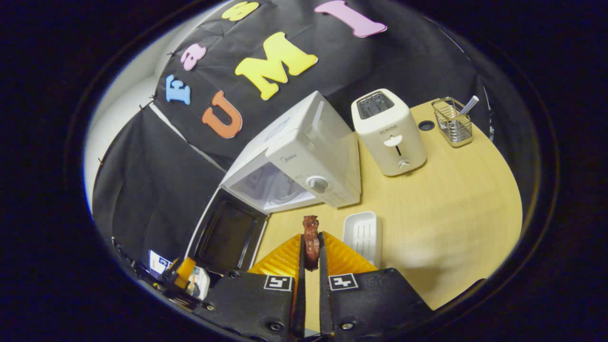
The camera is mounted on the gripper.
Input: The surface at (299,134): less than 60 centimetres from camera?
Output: Yes
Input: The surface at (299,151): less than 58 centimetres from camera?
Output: Yes
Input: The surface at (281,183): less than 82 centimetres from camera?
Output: Yes
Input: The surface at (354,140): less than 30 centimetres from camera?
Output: No
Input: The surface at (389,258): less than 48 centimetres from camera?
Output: Yes
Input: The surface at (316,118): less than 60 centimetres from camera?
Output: Yes
